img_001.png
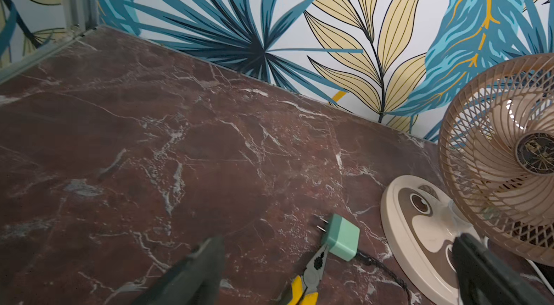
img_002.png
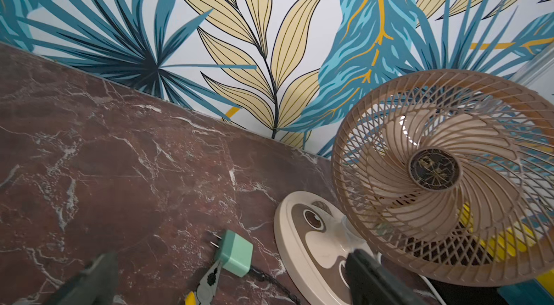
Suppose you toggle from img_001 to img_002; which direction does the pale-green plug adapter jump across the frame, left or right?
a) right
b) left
b
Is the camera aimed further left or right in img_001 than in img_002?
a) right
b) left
b
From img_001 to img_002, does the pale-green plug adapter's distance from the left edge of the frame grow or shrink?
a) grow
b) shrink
b
